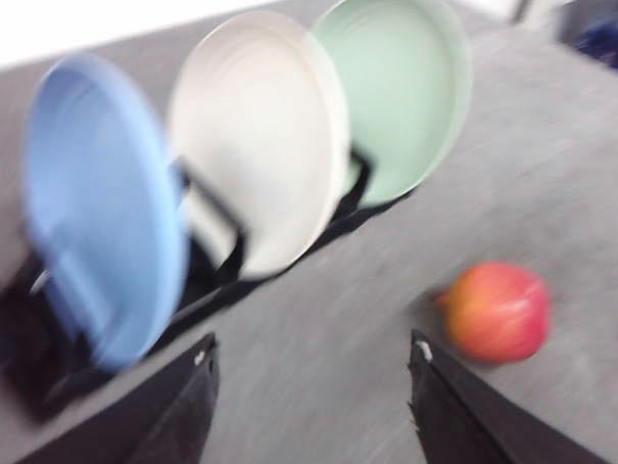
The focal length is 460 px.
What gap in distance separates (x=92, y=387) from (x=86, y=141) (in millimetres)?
183

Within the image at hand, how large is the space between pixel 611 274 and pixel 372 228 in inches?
9.77

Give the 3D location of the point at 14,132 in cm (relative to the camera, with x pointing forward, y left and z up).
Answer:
(53.8, 33.6, 11.4)

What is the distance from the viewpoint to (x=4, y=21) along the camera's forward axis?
0.59 m

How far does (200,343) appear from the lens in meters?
0.12

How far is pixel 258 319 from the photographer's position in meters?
0.40

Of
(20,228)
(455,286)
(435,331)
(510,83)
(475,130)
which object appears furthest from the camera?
(510,83)

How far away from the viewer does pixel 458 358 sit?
1.289 feet

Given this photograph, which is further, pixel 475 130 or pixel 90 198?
pixel 475 130

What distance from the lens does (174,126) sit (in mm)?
440

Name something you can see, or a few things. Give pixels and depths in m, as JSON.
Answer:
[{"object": "fruit", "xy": [496, 311], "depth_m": 0.348}]

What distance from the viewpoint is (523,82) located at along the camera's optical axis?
2.430ft

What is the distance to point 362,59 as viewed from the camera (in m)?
0.48

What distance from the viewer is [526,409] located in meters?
0.37

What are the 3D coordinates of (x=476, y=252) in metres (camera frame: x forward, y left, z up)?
(0.478, -0.173, -0.022)

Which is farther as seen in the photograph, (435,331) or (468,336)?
(435,331)

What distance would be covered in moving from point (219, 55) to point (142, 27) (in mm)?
394

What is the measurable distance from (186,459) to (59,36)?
707 millimetres
